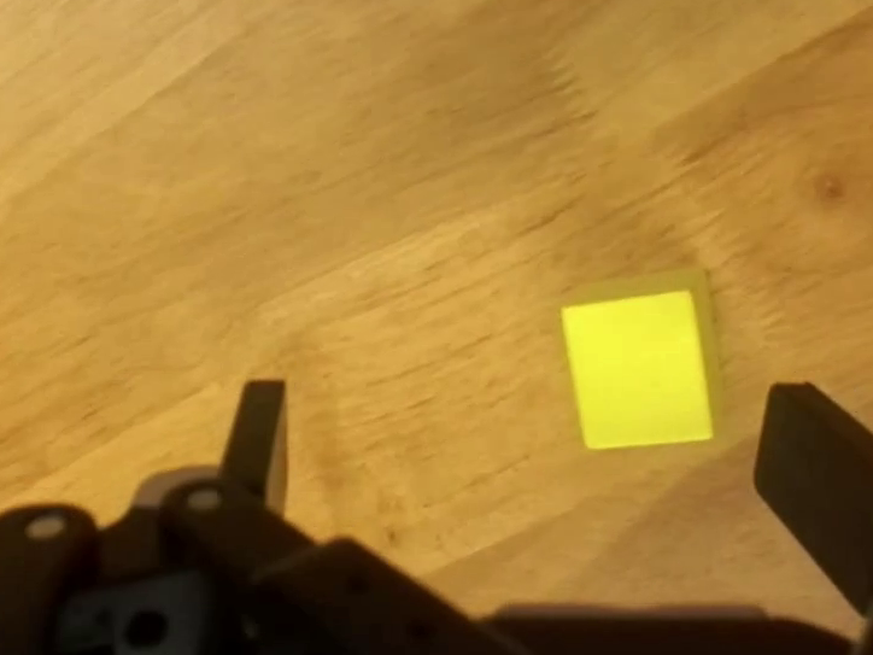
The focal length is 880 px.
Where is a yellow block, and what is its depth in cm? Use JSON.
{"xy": [640, 369], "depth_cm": 19.3}
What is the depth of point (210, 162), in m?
0.24
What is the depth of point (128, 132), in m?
0.25
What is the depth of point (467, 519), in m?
0.24
